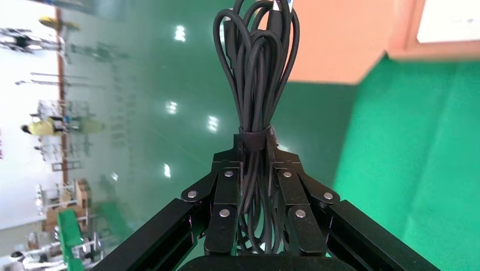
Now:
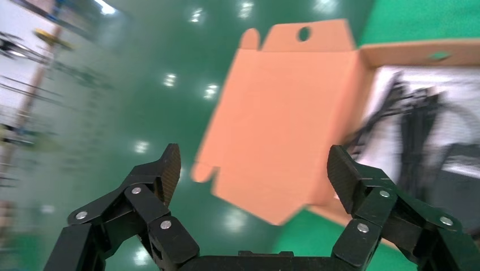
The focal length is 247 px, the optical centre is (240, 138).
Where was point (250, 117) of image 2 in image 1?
out of view
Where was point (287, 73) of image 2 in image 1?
out of view
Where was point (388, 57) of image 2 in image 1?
out of view
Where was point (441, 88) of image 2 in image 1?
out of view
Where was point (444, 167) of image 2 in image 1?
out of view
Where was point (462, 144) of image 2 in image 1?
out of view
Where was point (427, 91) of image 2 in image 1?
out of view
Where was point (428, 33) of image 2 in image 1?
out of view
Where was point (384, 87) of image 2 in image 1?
out of view
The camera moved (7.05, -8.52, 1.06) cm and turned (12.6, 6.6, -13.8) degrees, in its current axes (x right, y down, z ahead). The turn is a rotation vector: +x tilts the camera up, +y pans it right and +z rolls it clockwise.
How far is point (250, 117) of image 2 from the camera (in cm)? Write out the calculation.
Same point in image 1: out of view, so can't triangulate
Depth ≈ 42.5 cm
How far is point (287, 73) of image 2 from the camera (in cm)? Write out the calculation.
Same point in image 1: out of view, so can't triangulate
Depth ≈ 40.2 cm
